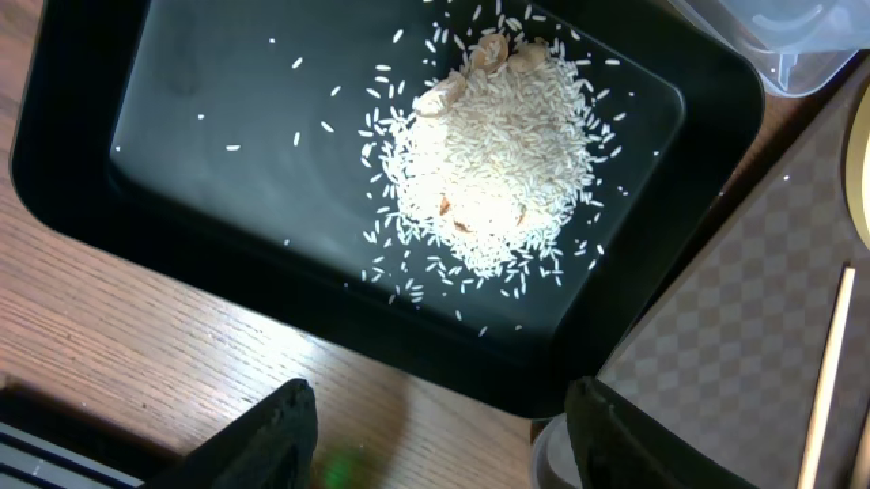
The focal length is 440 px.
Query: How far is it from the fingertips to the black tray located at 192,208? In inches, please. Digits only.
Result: 7.3
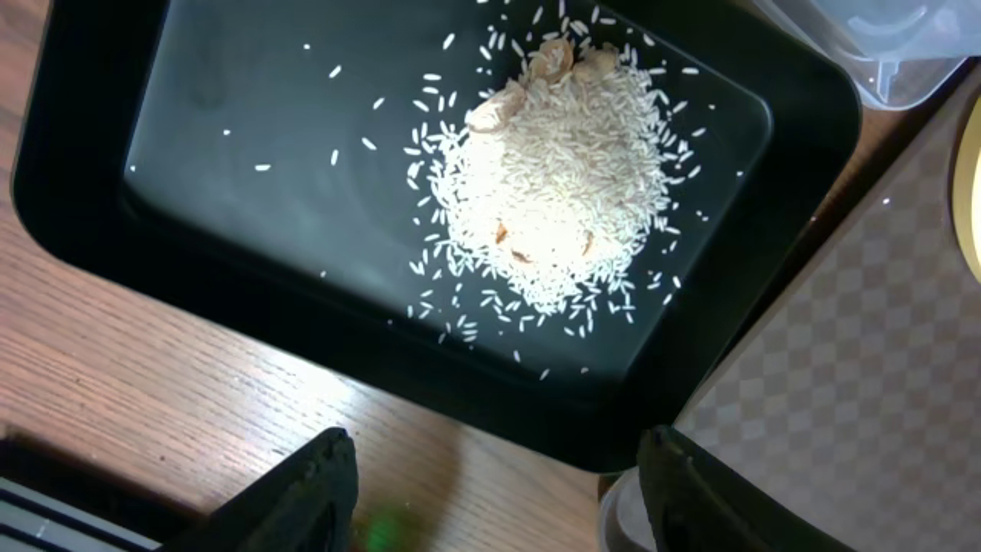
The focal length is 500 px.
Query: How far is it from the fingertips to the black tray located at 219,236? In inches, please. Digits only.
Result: 7.2
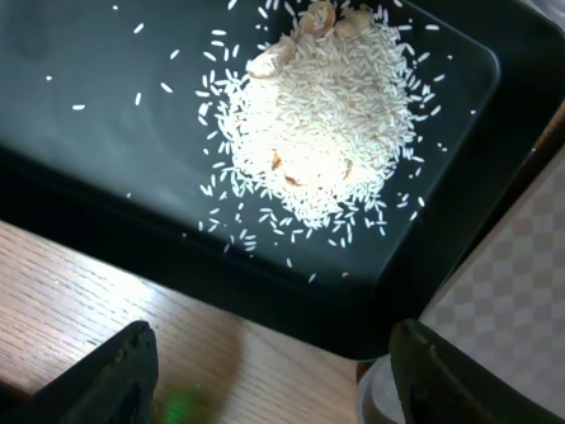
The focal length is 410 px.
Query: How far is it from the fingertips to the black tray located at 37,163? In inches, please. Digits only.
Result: 7.3
